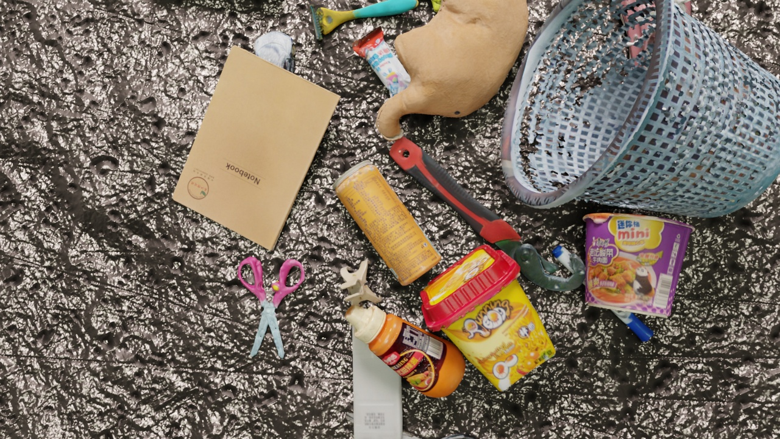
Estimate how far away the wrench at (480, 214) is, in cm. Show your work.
Edge pixels: (389, 153), (578, 286)
Real span across the line of sight ≈ 27.3 cm
Span in the image = √((578 − 389)² + (286 − 153)²) = 231 px
Focal length ≈ 560 px
Distance = focal length × real span / span in the image = 560 × 27.3 / 231 = 66.2 cm
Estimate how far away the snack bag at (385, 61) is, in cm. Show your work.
Edge pixels: (366, 35), (399, 92)
Real span across the line of sight ≈ 8.0 cm
Span in the image = √((399 − 366)² + (92 − 35)²) = 66 px
Distance = focal length × real span / span in the image = 560 × 8.0 / 66 = 67.9 cm
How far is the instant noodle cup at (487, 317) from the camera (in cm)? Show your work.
Edge pixels: (450, 266), (528, 373)
Real span across the line of sight ≈ 14.7 cm
Span in the image = √((528 − 450)² + (373 − 266)²) = 132 px
Distance = focal length × real span / span in the image = 560 × 14.7 / 132 = 62.4 cm
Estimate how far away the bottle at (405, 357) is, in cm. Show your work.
Edge pixels: (345, 317), (463, 376)
Real span across the line of sight ≈ 14.8 cm
Span in the image = √((463 − 345)² + (376 − 317)²) = 132 px
Distance = focal length × real span / span in the image = 560 × 14.8 / 132 = 62.8 cm
